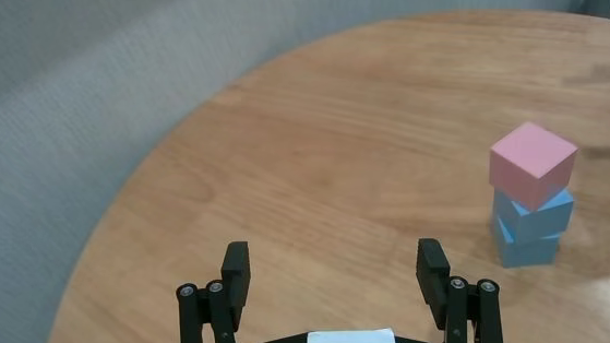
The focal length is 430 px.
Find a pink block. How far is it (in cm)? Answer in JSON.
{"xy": [533, 161], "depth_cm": 21.9}
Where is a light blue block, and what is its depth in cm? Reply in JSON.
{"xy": [527, 226], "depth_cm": 24.1}
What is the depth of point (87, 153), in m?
0.42
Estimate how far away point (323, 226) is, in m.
0.33
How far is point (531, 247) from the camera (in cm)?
25.6
